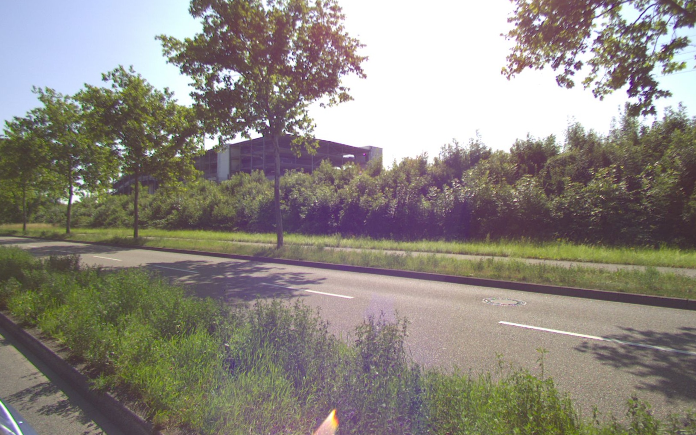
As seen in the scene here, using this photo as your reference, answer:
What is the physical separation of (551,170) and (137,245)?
23609 millimetres

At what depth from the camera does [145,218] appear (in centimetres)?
5493

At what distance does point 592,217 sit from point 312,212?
18513mm

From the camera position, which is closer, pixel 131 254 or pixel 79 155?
pixel 131 254

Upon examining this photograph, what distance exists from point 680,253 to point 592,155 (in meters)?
9.12

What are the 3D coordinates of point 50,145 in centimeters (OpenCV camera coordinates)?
(-2539, -597, 3624)

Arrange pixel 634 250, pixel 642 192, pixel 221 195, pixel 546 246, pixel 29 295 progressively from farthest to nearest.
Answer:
pixel 221 195 > pixel 642 192 > pixel 546 246 > pixel 634 250 > pixel 29 295

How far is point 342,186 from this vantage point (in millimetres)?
35019

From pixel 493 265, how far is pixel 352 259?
4.07 meters

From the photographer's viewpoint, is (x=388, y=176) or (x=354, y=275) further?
(x=388, y=176)

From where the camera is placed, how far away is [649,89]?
903cm

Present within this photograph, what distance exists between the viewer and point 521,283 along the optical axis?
29.8 feet

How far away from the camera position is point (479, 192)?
76.9ft

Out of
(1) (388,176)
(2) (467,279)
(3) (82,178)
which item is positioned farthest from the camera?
(3) (82,178)

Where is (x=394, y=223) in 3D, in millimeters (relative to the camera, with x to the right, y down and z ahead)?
(2929, 362, 26618)

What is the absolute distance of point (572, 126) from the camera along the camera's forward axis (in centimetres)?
2648

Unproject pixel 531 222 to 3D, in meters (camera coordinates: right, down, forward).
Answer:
(9.38, 0.26, 21.72)

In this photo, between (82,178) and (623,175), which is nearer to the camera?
(623,175)

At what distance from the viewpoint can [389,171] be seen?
30.4 m

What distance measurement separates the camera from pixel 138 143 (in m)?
24.6

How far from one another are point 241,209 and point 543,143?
26431 mm

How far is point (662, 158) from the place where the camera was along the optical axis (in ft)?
65.2

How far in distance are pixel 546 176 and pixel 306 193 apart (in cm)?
1870
